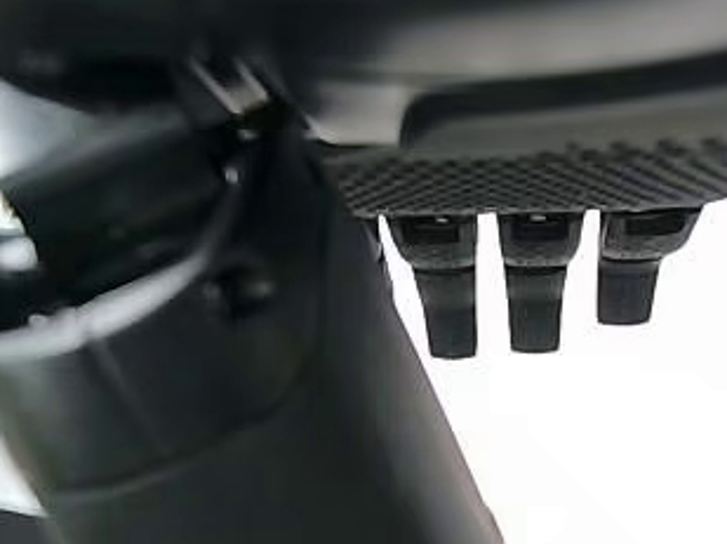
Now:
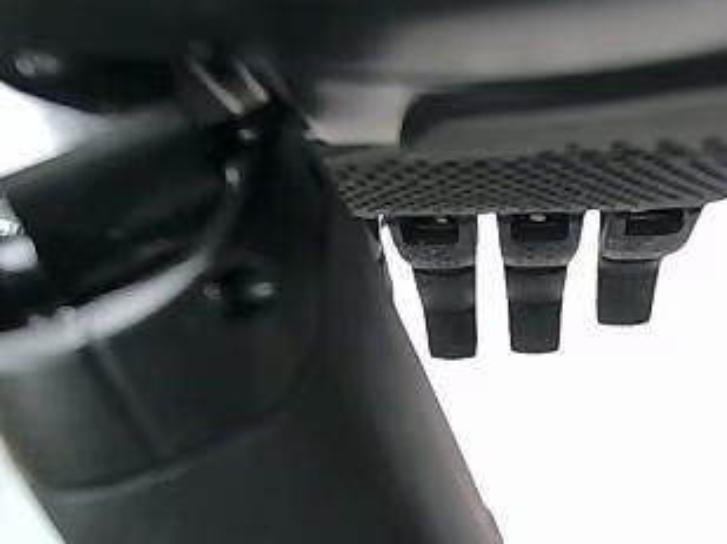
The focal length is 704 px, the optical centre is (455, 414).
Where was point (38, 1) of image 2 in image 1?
on the gripper
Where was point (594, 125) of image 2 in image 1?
on the gripper
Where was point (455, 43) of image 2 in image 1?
on the gripper
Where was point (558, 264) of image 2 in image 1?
on the gripper
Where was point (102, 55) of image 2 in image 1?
on the gripper
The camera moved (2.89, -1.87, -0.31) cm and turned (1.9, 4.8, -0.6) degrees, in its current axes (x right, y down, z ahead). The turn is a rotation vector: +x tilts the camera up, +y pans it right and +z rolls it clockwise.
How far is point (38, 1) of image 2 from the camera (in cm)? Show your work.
Same point in image 1: it moves with the camera, so can't triangulate
Depth by eye ≈ 4.6 cm
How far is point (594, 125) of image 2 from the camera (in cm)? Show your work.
Same point in image 1: it moves with the camera, so can't triangulate
Depth by eye ≈ 6.3 cm
